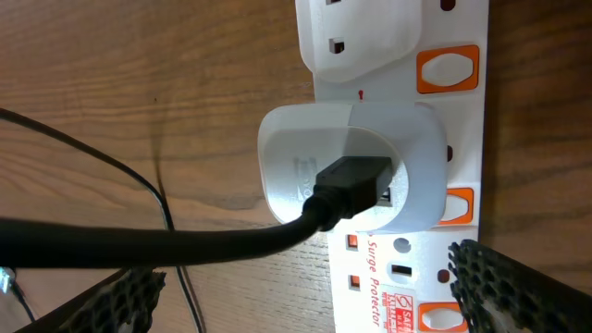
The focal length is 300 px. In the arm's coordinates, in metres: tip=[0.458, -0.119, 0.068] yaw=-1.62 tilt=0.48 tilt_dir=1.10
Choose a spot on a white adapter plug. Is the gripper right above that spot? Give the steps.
White adapter plug: pixel (358, 33)
Going straight down, the gripper lands at: (355, 198)
Error right in the picture ≈ 0.006 m
Error up in the picture ≈ 0.077 m
Picture right, in the arm's axes = (cos(yaw), sin(yaw)) = (cos(-1.62), sin(-1.62)) = (-0.049, -0.999)
Picture up, in the arm's axes = (-sin(yaw), cos(yaw)) = (0.999, -0.049)
Move = error right × picture right + error up × picture up = 0.006 × (-0.049, -0.999) + 0.077 × (0.999, -0.049) = (0.077, -0.010) m
Goal = tip + move = (0.458, -0.119) + (0.077, -0.010) = (0.535, -0.129) m
Length of the move = √(0.077² + (-0.010)²) = 0.078 m
Lined up (within 0.02 m)? 0.078 ≥ 0.02, so no
